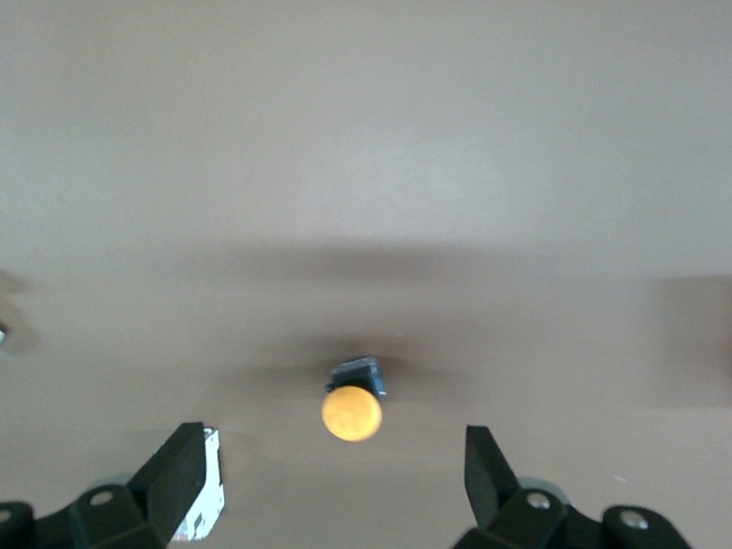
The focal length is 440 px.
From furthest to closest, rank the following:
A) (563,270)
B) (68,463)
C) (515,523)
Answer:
(68,463) → (563,270) → (515,523)

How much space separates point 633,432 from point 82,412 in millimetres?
475

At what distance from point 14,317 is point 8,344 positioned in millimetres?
26

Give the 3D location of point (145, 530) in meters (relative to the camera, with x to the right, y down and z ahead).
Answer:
(-0.046, 0.053, 0.091)

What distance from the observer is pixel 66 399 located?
0.388m

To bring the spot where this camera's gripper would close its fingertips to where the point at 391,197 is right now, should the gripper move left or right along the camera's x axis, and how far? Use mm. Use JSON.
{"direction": "right", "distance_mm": 29}

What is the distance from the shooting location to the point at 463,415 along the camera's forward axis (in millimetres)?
371

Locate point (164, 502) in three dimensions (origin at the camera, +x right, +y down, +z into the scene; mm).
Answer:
(-56, 62, 119)

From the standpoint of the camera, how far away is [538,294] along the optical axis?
356 millimetres

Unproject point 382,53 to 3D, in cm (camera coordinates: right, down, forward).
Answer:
(1.1, -17.2, 33.9)

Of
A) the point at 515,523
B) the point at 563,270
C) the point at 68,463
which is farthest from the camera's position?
the point at 68,463

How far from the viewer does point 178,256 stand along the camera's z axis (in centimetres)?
36.7

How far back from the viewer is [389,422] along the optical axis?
0.376 metres

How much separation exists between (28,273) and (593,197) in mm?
473

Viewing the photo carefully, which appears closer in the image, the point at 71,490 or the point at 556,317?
the point at 556,317

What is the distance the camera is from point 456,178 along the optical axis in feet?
1.142

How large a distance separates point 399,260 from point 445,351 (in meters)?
0.085

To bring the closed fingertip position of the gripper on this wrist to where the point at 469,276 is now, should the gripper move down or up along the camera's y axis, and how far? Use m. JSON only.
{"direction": "up", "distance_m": 0.060}

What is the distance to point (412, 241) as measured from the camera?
1.168 ft

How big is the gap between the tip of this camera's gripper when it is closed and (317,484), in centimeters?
25.6

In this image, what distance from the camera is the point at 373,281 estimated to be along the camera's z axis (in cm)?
36.2

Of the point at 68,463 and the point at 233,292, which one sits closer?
the point at 233,292

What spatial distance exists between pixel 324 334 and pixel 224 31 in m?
0.253

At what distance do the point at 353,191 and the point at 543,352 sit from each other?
203mm

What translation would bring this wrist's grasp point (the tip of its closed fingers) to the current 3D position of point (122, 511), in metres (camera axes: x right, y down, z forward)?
(-0.047, -0.005, -0.062)

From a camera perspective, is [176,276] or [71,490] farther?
[71,490]

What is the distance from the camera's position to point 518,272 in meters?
0.355
